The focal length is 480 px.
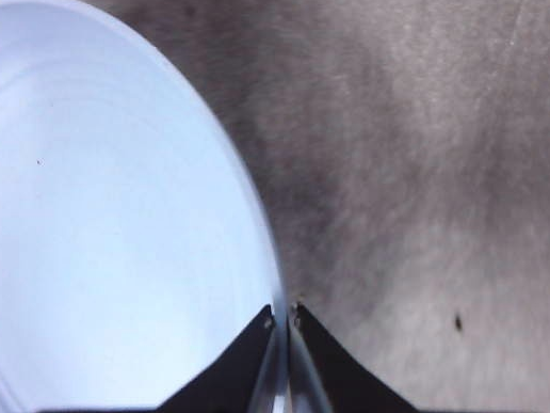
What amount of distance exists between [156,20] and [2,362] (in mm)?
169

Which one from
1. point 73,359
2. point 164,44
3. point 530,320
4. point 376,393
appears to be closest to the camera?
point 376,393

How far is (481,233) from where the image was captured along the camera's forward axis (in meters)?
0.161

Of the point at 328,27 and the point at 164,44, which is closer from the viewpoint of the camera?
the point at 328,27

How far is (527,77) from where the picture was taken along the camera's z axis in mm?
155

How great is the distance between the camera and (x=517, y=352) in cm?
15.6

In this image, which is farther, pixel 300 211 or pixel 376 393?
pixel 300 211

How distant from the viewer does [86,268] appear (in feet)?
0.628

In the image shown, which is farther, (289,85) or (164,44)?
(164,44)

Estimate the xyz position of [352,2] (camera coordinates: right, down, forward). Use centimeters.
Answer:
(2.9, -7.5, 18.1)

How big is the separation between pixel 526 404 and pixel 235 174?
0.121m

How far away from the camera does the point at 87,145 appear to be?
0.598 ft

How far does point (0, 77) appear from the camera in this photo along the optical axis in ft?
0.615

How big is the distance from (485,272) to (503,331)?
20 mm

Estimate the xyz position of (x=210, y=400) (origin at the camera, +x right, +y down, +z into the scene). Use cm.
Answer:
(-1.1, 3.3, 8.1)

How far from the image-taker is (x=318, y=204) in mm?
188

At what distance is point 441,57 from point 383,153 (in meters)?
0.037

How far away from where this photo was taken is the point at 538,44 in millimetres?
153

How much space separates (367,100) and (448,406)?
11.3 cm

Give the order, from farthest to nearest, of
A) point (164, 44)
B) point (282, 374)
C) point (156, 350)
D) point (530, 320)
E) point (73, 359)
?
point (164, 44) → point (73, 359) → point (156, 350) → point (530, 320) → point (282, 374)

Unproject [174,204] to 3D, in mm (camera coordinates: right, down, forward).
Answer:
(-35, -1, 167)

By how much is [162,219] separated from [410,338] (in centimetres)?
9.9

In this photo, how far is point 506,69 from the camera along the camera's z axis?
15.8 cm
